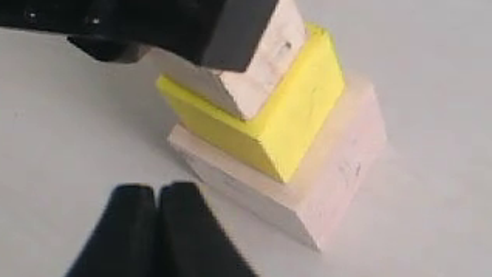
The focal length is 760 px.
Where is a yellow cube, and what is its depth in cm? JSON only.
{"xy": [271, 143], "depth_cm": 34.3}
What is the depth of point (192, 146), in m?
0.406
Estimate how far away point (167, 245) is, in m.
0.095
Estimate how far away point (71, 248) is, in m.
0.493
